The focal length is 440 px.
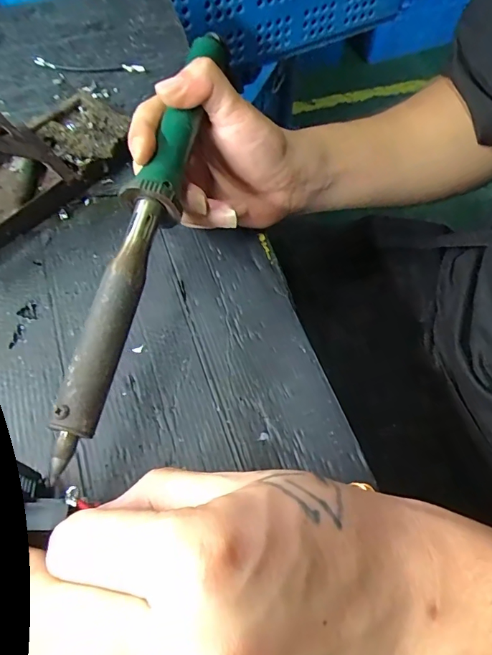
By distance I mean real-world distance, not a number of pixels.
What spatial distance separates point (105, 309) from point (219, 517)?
0.365 feet

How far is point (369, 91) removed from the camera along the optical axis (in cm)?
153.8

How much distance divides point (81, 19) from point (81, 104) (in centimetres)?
12.0

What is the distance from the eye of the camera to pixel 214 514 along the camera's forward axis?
13.1cm

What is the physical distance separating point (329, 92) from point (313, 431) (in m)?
1.49

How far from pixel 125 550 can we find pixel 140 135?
0.636ft

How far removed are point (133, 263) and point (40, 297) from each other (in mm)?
112

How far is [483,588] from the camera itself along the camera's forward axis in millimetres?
146

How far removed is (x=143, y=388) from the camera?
0.26 m

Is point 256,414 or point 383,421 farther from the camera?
point 383,421

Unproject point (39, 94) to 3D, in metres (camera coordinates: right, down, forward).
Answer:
(-0.184, -0.207, 0.392)

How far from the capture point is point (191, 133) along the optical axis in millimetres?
245

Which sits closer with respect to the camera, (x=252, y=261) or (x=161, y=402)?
(x=161, y=402)

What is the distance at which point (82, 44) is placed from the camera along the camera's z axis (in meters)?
0.41

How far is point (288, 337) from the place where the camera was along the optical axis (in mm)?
274

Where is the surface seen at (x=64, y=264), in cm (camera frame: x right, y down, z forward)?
(-12.4, -4.4, 30.2)

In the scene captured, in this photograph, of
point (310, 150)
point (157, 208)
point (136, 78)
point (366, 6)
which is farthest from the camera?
point (366, 6)

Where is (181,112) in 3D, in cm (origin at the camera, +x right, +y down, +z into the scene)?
(-3.6, -12.0, 24.6)

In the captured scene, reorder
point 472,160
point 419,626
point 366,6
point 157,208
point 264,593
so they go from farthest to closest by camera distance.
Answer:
1. point 366,6
2. point 472,160
3. point 157,208
4. point 419,626
5. point 264,593

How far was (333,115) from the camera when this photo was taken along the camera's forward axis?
1560 mm

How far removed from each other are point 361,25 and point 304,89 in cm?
75.1

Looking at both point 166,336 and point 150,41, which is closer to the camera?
point 166,336

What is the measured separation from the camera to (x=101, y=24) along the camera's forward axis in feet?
1.38
